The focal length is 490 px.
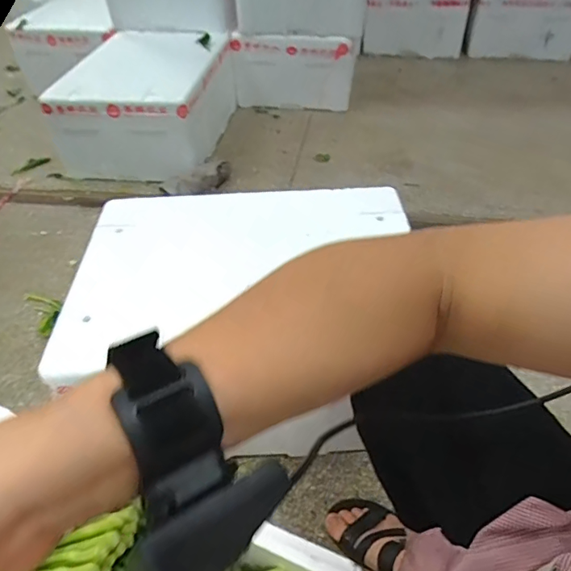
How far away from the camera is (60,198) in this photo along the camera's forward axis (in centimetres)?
151.5

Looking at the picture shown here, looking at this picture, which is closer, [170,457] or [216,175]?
[170,457]

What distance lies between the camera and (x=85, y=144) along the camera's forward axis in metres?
1.46

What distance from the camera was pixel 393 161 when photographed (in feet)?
5.09

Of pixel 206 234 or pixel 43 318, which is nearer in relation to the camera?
pixel 206 234

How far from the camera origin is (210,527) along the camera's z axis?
0.625ft

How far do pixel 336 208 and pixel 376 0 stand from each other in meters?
1.80

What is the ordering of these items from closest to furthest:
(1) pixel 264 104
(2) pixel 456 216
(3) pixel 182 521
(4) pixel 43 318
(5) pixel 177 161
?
1. (3) pixel 182 521
2. (4) pixel 43 318
3. (2) pixel 456 216
4. (5) pixel 177 161
5. (1) pixel 264 104

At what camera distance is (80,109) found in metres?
1.39

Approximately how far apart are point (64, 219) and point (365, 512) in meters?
1.14

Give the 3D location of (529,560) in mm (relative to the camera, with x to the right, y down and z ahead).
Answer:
(209, 236, 416)

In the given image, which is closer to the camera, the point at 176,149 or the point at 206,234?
the point at 206,234

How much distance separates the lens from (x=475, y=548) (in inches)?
16.99

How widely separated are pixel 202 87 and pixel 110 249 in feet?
2.69

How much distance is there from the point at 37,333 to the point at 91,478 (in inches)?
40.24

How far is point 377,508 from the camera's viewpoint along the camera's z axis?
0.75 m

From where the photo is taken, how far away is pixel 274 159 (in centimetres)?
161.3

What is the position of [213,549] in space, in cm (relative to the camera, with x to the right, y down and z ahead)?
(-2.8, 10.3, 18.9)

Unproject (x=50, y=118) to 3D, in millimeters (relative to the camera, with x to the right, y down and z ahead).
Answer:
(-690, -491, 1427)

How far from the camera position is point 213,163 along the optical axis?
1.44 metres

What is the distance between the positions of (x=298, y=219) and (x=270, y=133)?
84.4cm

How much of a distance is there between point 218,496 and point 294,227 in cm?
78.0

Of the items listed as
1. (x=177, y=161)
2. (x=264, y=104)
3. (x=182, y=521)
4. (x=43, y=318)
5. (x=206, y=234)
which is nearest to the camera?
(x=182, y=521)
